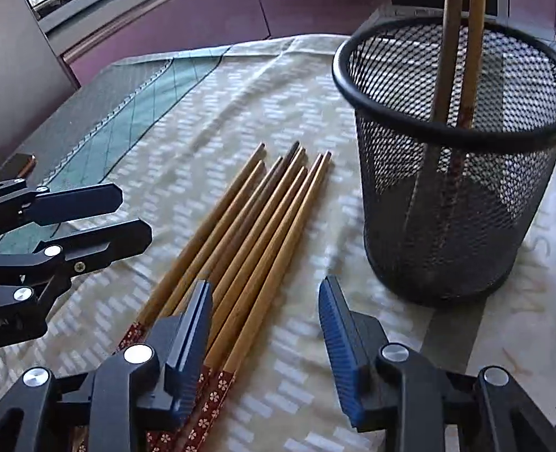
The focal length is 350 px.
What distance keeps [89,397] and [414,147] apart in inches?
4.01

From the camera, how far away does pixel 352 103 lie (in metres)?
0.094

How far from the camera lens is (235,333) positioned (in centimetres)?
15.9

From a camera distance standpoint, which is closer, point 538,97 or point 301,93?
point 538,97

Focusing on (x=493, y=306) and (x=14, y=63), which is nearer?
(x=493, y=306)

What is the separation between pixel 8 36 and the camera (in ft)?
1.302

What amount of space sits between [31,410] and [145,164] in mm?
243

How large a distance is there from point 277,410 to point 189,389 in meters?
0.072

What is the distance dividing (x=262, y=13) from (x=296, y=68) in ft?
3.232

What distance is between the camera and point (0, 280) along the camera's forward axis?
0.347ft

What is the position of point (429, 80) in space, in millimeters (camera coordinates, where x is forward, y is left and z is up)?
(130, -66, 61)

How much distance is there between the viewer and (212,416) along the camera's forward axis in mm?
135

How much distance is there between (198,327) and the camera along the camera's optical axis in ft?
0.316

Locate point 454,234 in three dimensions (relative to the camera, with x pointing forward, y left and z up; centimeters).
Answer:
(10.7, -6.0, -0.3)

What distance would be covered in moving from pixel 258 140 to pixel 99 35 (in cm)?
65.0

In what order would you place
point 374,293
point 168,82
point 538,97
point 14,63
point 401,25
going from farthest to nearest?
point 14,63, point 168,82, point 374,293, point 401,25, point 538,97

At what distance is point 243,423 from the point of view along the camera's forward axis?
13.2 centimetres

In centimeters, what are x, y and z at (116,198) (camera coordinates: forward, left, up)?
(18.9, 9.5, 1.5)

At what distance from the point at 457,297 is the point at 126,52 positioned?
0.843 meters

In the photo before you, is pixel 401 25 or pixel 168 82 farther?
pixel 168 82

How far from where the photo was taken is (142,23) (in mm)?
709

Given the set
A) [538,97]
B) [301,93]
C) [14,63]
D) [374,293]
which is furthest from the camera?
[14,63]

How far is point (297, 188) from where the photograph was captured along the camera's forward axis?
0.207 metres
